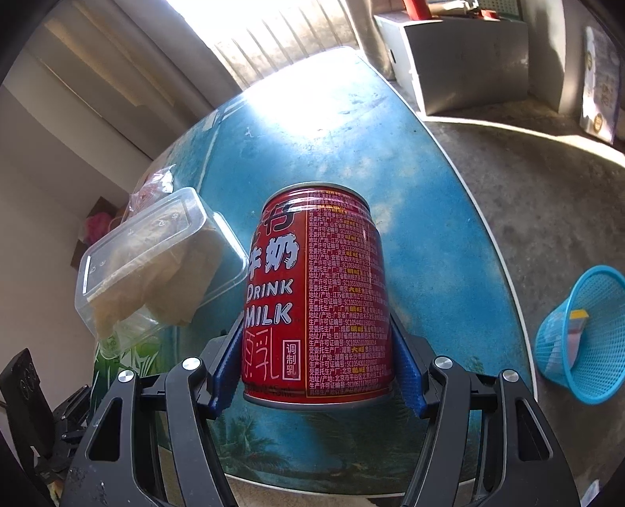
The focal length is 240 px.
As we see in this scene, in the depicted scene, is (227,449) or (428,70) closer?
(227,449)

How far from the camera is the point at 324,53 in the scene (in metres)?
0.325

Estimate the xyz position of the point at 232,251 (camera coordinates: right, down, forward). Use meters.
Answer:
(-0.061, -0.002, 0.178)

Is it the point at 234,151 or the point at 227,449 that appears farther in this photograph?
the point at 234,151

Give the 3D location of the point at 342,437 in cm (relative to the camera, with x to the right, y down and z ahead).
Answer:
(1.5, 9.7, 10.1)

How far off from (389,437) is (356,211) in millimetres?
111

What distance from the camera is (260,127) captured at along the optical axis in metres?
0.269

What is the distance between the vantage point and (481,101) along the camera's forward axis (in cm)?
64.3

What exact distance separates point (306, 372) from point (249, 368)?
0.022 metres

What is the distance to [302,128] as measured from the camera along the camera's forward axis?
227mm

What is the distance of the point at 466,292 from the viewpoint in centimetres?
10.6

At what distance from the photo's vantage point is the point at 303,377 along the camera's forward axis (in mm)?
69

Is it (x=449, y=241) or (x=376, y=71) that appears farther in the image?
(x=376, y=71)

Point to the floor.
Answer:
(550,202)

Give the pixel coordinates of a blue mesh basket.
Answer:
(586,336)

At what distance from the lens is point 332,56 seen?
0.302 meters

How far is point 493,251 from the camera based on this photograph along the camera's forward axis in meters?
0.106

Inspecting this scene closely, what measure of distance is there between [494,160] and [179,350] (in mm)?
874

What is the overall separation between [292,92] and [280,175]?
17.3 centimetres
